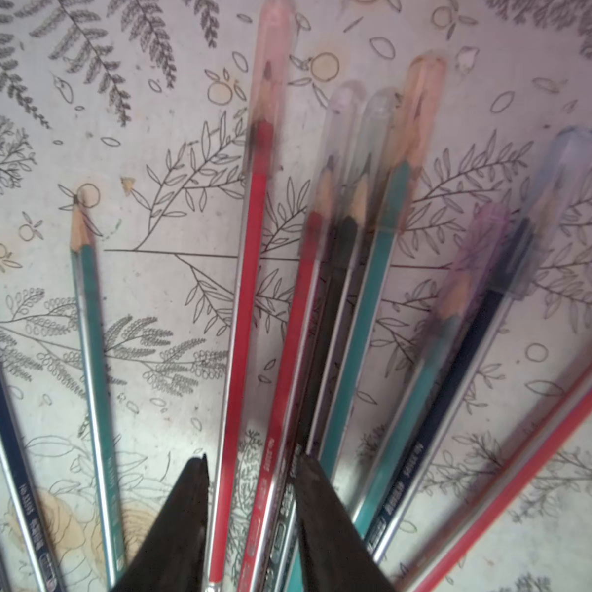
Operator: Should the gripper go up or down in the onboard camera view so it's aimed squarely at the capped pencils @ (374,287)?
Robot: up
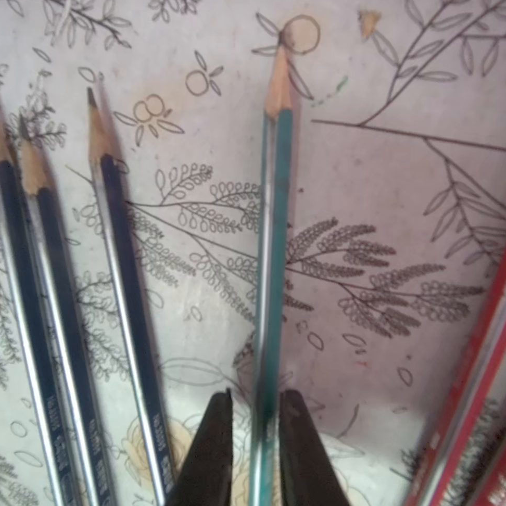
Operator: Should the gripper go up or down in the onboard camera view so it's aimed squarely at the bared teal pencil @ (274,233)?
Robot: up
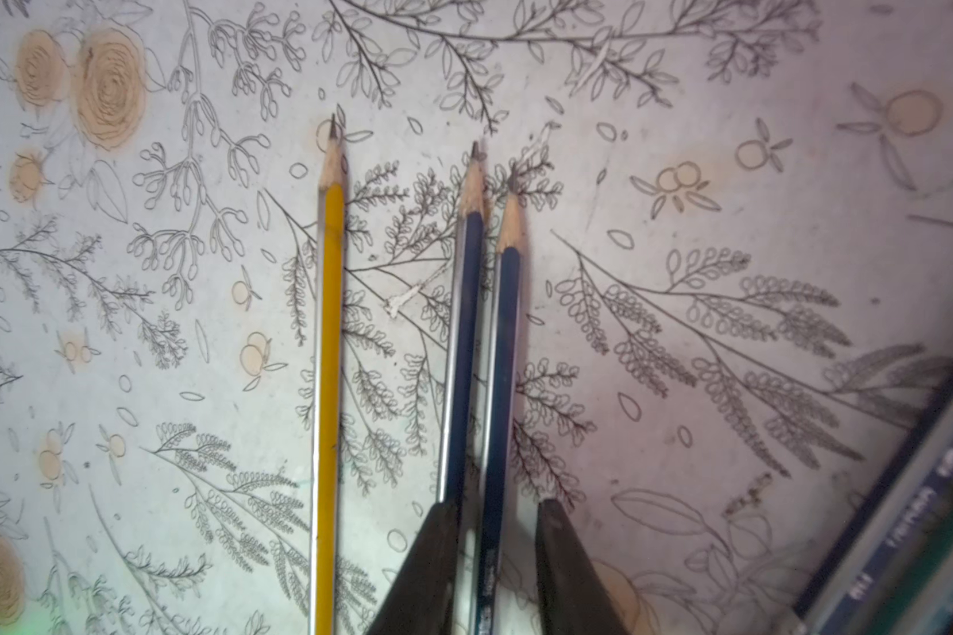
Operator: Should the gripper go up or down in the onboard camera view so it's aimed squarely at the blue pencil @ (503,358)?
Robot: up
